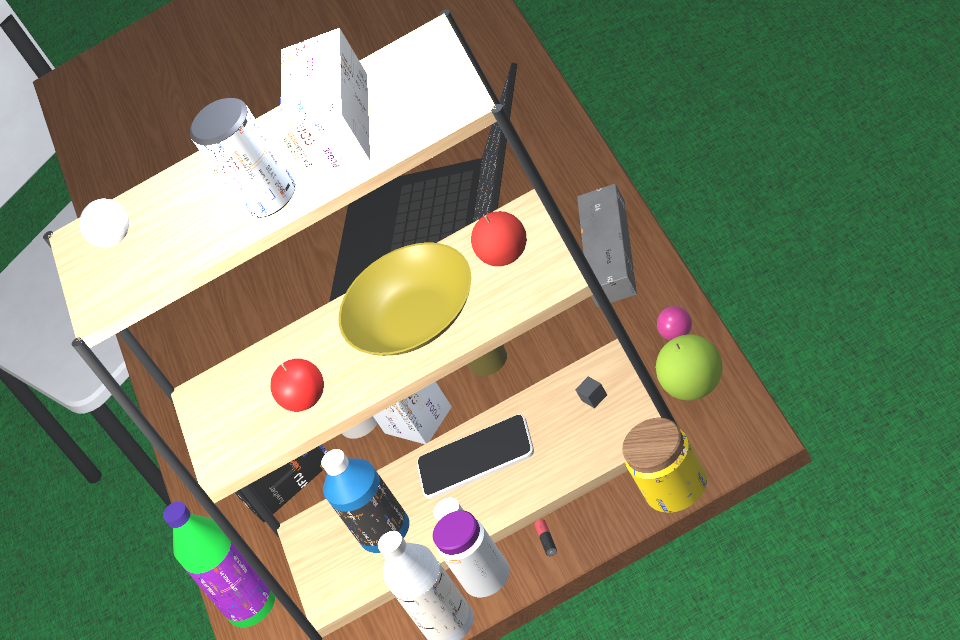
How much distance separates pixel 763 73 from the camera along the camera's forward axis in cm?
427.4

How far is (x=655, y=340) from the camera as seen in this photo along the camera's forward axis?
2.943 m

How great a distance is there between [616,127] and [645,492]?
5.582 feet

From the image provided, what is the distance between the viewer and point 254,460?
8.685 feet

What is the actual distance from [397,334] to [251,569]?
39.4 cm

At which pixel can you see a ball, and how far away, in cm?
(104,223), 249.2 cm

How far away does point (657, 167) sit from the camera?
4.223 meters

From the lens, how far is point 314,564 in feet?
9.531

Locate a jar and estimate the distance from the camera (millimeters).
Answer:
(664, 465), 2688 millimeters

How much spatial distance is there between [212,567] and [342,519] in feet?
0.549

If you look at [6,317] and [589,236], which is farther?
[6,317]

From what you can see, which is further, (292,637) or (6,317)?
(6,317)

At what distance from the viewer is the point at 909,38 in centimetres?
418.0

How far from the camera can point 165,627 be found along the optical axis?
13.018 ft

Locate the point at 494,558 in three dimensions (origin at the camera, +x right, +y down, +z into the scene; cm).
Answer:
(1.7, 28.2, 275.0)

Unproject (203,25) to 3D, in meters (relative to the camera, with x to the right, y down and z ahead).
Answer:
(-0.451, -0.481, 3.800)

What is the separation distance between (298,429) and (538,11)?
216.3 cm

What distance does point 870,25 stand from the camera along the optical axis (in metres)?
4.243

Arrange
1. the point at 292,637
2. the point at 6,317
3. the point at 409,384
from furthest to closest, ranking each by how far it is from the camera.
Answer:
1. the point at 6,317
2. the point at 292,637
3. the point at 409,384
